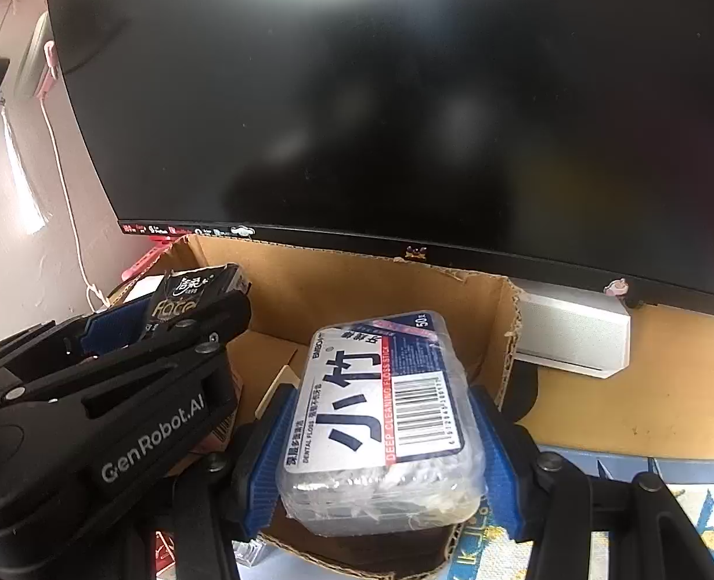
the point at <144, 282> depth estimate: 20 cm.
far object the point at <421, 49> vs the point at <215, 483>: The point at <421, 49>.
the point at <194, 470> observed depth: 7 cm.
